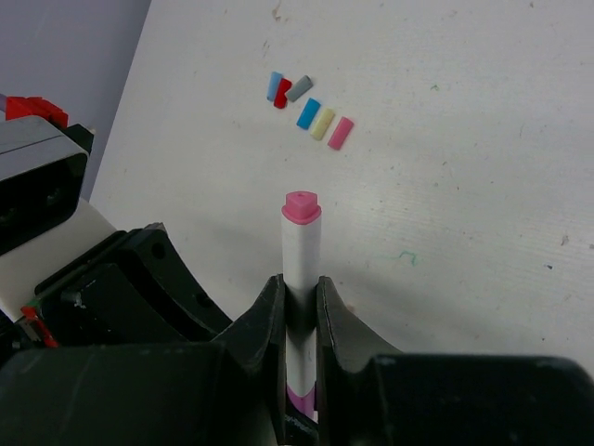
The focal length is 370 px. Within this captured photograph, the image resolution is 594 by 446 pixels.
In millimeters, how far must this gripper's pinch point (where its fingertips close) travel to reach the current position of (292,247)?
35

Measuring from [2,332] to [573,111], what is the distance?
1.134ft

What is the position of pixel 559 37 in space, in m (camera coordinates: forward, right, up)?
(0.266, 0.188, 0.141)

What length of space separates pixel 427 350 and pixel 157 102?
19.54 inches

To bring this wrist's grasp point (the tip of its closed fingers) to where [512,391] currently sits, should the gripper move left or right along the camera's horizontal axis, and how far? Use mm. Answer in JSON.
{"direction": "right", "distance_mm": 20}

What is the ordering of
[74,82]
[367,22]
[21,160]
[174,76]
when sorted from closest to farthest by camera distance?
[21,160]
[367,22]
[174,76]
[74,82]

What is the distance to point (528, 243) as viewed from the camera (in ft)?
0.835

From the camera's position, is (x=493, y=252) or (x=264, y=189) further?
(x=264, y=189)

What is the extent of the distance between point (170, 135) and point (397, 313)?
39.2 cm

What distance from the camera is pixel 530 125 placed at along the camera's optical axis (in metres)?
0.266

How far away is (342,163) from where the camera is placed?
34.8 cm

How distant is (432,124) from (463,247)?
0.350 feet

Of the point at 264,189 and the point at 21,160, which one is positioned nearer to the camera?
the point at 21,160

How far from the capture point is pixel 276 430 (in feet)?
0.281

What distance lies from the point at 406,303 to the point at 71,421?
0.936ft

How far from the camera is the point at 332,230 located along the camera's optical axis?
0.341 meters

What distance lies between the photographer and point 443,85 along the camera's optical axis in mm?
307

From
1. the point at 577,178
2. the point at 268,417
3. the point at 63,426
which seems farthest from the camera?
the point at 577,178

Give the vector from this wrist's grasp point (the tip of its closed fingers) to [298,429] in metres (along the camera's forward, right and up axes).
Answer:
(0.010, -0.001, -0.070)

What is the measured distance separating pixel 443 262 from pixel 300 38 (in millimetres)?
290

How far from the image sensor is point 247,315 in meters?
0.103

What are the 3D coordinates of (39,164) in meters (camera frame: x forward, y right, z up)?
(0.121, -0.089, 0.021)

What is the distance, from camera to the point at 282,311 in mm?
110

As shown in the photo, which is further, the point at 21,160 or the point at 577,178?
the point at 577,178

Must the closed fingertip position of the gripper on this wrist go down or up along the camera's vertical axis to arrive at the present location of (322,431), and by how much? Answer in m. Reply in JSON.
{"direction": "down", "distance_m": 0.034}

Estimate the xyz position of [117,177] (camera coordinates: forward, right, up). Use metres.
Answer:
(0.567, -0.292, 0.079)

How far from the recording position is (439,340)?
275 millimetres
